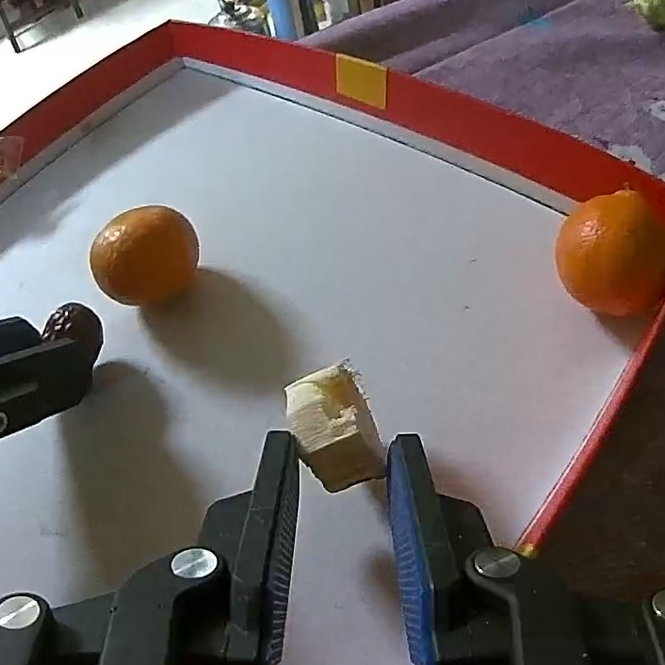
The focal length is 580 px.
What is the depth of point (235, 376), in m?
0.159
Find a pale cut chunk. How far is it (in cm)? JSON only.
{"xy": [328, 416], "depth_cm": 11.8}
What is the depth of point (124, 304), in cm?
16.9
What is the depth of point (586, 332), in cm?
15.4
